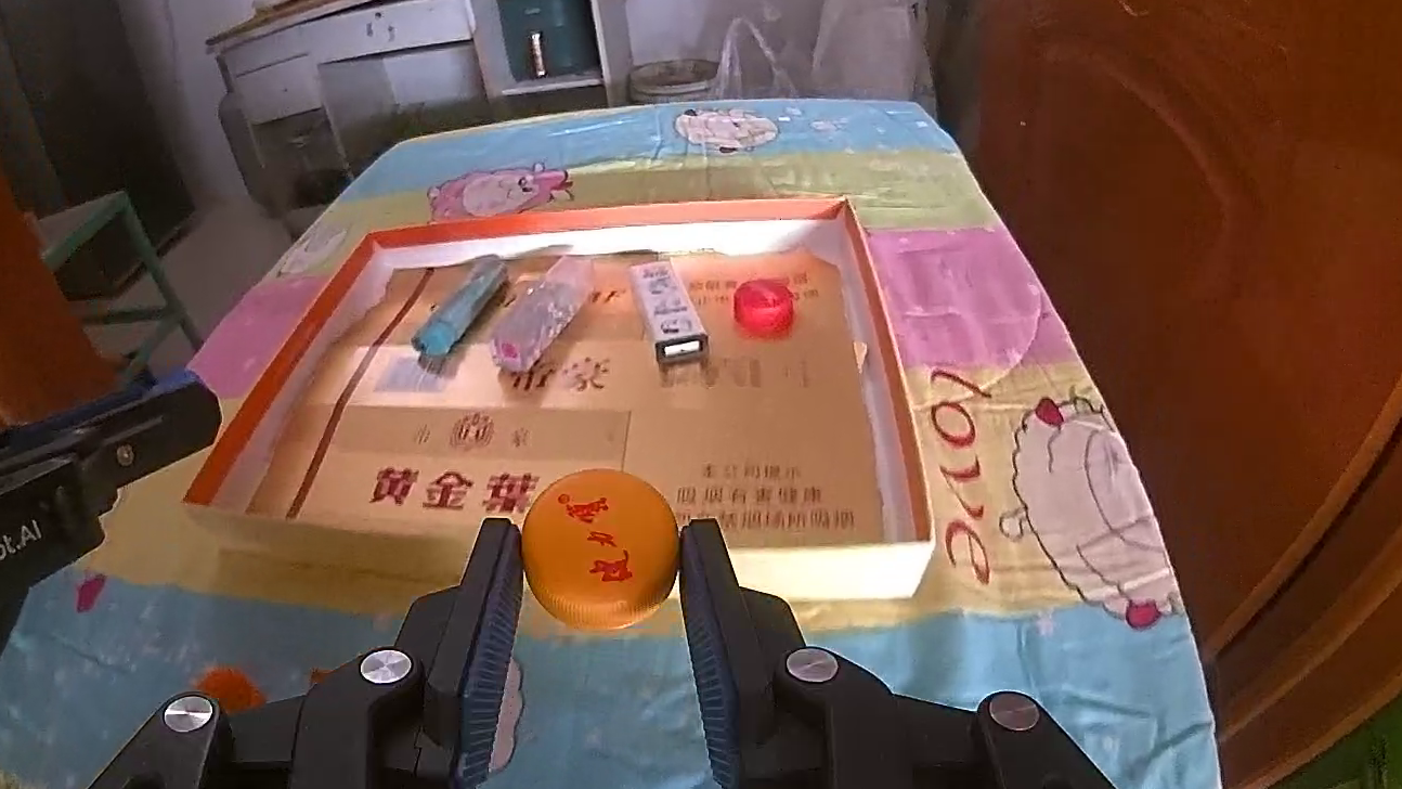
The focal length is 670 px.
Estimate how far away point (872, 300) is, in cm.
29.1
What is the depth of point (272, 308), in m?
0.426
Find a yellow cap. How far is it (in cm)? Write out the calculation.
Position in the image: (596, 534)
Edge pixels: (599, 469), (599, 629)
Apparent span = 629 − 469 = 160 px
Actual span ≈ 3.0 cm
Distance from the camera = focal length × actual span / apparent span = 670 × 3.0 / 160 = 12.6 cm
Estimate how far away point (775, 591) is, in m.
0.209
